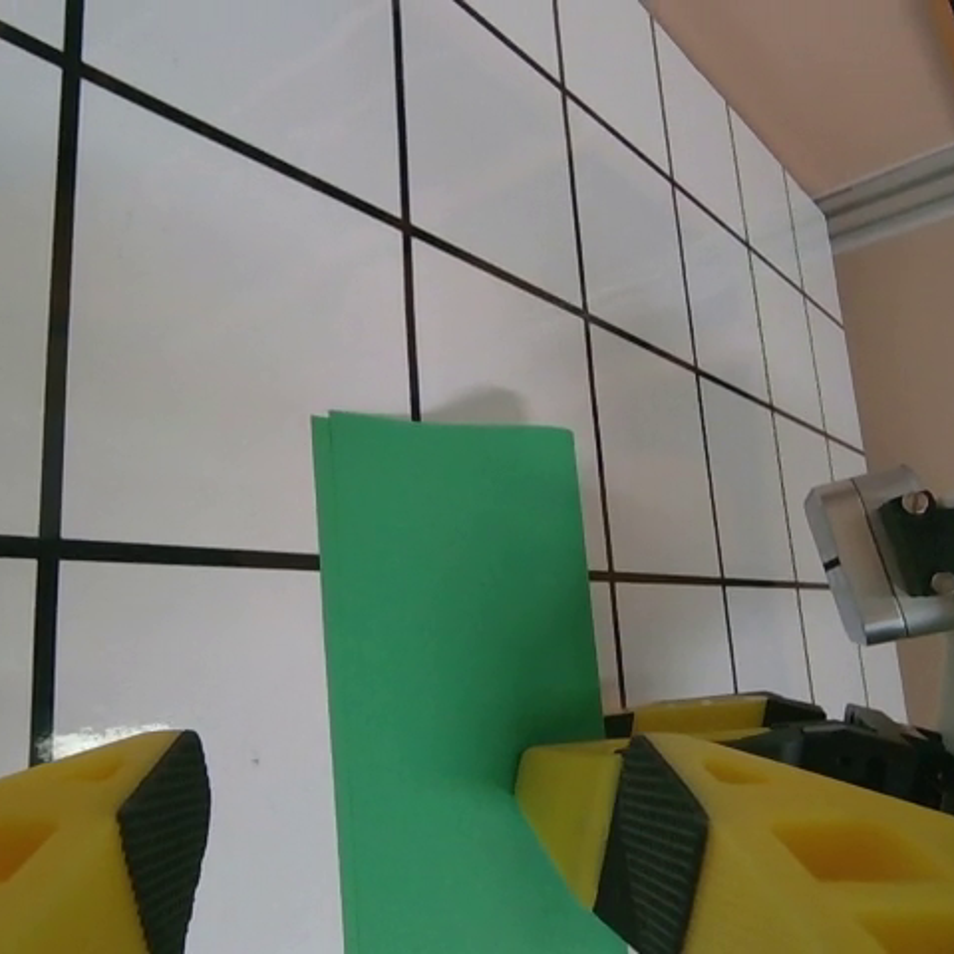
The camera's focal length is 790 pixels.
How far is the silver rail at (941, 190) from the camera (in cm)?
64.4
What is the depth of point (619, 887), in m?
0.169
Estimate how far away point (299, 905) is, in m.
0.166
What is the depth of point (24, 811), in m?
0.071
